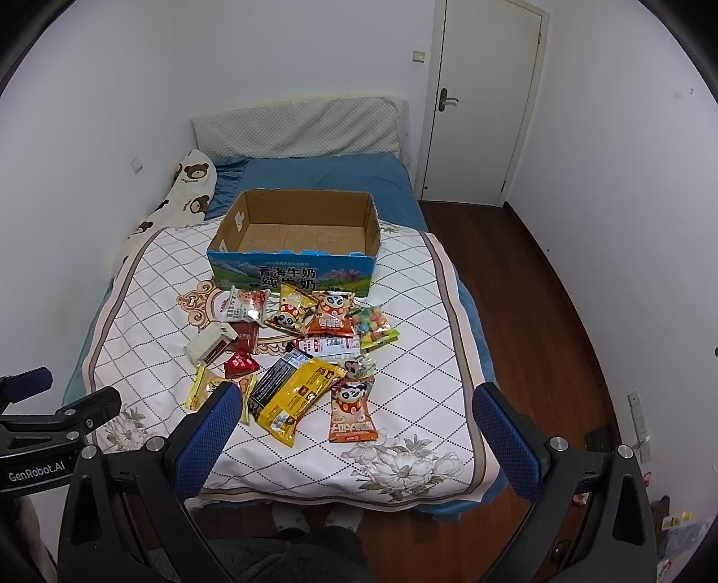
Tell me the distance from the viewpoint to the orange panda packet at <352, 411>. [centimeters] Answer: 44.2cm
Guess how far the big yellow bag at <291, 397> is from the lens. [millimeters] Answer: 446mm
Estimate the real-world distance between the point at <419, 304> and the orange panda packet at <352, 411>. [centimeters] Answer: 25.8cm
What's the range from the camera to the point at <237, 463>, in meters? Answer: 0.383m
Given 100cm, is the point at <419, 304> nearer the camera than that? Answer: yes
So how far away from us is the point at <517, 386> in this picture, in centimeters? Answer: 122.4cm
